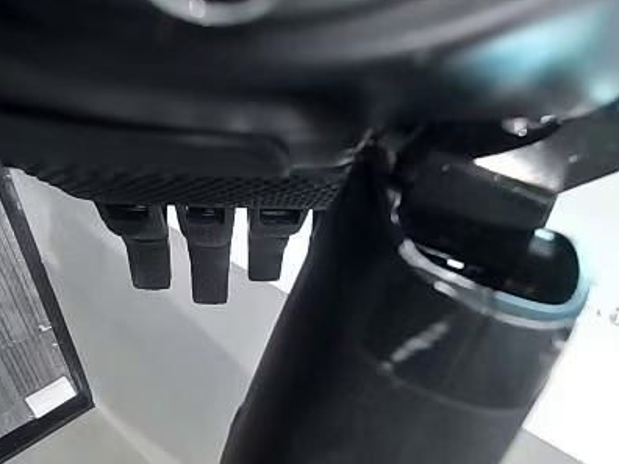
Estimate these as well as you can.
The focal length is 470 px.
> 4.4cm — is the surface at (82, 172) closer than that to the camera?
no
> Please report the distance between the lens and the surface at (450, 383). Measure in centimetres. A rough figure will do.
7cm.
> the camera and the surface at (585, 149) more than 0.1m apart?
no
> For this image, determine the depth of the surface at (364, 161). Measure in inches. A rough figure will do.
Estimated at 3in.
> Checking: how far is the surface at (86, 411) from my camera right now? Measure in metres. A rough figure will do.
Maybe 0.87m.
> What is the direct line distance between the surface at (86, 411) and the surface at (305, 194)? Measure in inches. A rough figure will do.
Around 38in.
